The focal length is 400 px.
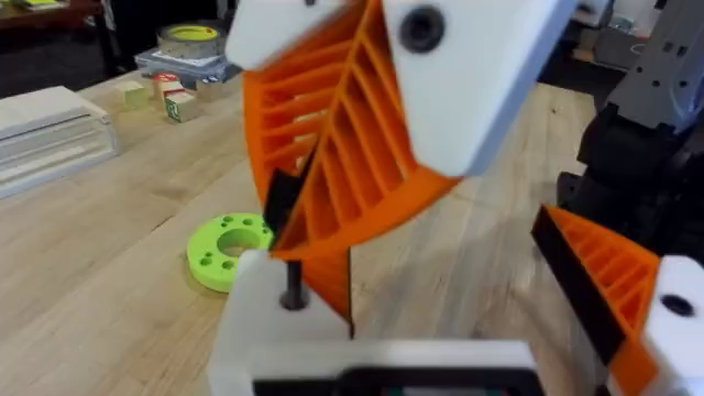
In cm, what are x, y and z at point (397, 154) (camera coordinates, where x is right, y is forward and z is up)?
(1.4, 11.4, 1.3)

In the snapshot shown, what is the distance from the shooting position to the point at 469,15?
96 mm

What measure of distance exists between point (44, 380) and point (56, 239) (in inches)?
5.77

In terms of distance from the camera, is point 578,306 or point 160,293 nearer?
point 578,306

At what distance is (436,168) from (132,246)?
1.162ft

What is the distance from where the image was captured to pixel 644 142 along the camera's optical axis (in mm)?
382

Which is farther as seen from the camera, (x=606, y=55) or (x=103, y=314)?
(x=606, y=55)

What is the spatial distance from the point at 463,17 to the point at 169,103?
0.544 meters

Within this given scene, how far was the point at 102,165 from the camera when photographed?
1.530 feet

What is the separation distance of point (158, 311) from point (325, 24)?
28.2 centimetres

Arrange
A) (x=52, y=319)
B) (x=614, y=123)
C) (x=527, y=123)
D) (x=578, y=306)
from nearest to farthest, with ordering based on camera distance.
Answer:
(x=578, y=306) → (x=52, y=319) → (x=614, y=123) → (x=527, y=123)

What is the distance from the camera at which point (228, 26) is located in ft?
2.720

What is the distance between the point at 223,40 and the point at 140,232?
1.438 ft

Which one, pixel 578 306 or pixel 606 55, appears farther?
pixel 606 55

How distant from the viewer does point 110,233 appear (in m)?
0.382

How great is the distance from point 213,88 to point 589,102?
0.719 m

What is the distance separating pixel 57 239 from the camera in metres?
0.370

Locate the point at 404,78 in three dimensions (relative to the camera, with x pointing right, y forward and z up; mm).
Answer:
(14, 105, 32)

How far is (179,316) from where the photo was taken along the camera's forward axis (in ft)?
1.050

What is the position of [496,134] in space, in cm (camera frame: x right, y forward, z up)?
(3.8, 10.4, 1.7)

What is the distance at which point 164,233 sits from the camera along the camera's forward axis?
0.390 meters

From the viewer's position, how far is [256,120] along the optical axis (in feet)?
0.482

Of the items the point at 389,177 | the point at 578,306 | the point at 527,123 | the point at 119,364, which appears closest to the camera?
the point at 389,177
